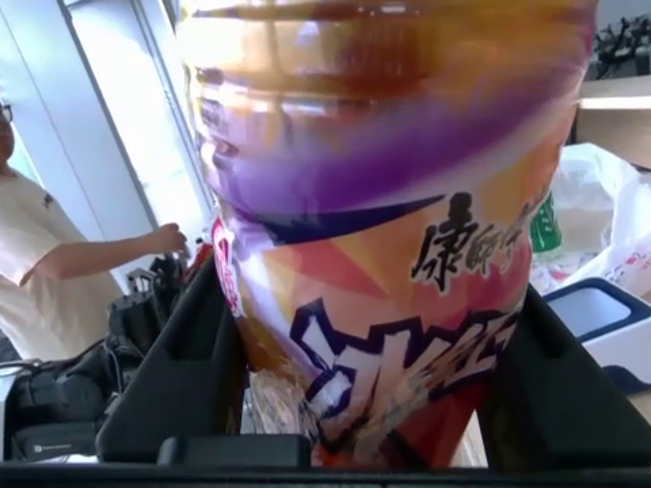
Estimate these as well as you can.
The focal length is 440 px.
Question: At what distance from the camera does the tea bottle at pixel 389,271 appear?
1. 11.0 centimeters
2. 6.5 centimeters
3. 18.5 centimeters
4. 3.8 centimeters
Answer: 2. 6.5 centimeters

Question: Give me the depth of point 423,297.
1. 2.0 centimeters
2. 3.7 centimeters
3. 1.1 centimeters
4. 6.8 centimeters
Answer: 4. 6.8 centimeters

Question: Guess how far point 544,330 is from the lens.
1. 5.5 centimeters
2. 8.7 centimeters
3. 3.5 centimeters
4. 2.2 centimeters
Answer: 2. 8.7 centimeters

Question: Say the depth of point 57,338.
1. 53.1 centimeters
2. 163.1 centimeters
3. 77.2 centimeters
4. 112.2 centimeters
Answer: 4. 112.2 centimeters

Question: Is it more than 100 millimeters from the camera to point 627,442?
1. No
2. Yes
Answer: 1. No

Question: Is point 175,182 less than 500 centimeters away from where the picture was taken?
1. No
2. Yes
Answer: 2. Yes

